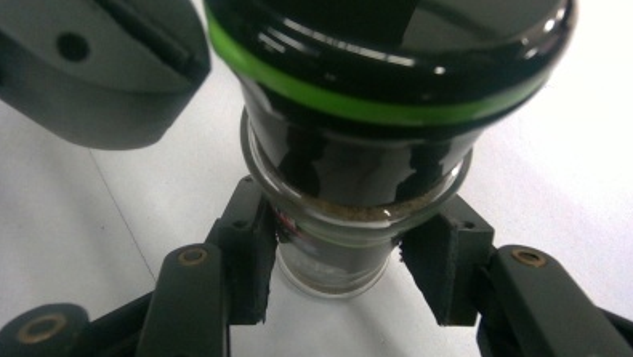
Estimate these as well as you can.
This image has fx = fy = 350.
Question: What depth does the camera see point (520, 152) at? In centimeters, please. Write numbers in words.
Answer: fifteen centimetres

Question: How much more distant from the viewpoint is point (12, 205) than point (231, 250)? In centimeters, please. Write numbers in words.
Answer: six centimetres

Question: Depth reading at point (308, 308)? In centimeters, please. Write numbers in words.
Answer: twelve centimetres

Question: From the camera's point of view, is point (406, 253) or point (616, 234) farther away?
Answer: point (616, 234)

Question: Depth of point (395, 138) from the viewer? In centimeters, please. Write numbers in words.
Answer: four centimetres

